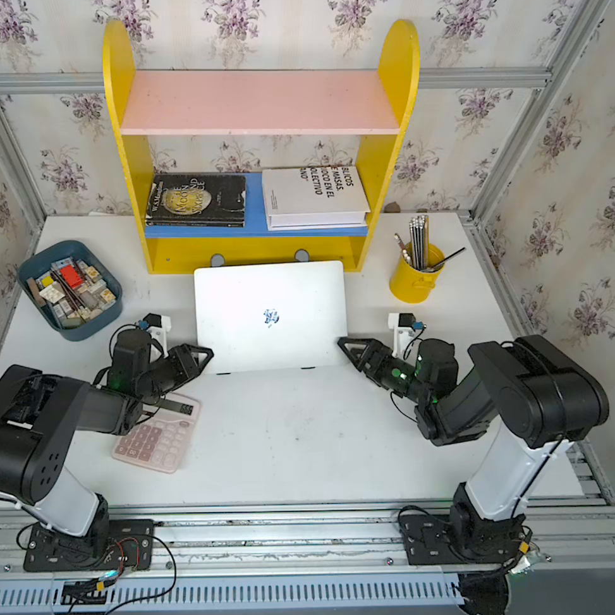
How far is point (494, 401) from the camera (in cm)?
55.0
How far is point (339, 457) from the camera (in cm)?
85.5
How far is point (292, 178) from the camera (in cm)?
106.6
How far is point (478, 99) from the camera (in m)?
1.038
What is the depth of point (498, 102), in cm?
103.4
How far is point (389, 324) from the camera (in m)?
0.890
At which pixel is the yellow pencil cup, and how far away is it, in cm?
(411, 284), 100.1 cm
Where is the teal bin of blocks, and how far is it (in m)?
(70, 286), 1.043 m
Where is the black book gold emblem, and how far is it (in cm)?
(175, 200), 104.2 cm
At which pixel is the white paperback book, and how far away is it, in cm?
(292, 198), 101.1 cm
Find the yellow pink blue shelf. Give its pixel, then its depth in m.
(148, 103), 0.855 m
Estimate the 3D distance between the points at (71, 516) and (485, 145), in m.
1.136
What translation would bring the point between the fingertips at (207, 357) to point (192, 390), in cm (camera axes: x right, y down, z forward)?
-2.9, 6.6, 0.1
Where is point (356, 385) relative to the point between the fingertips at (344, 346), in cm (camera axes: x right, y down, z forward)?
2.3, 7.7, -0.7
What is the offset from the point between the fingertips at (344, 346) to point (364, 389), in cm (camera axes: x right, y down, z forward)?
3.6, 8.3, -1.5
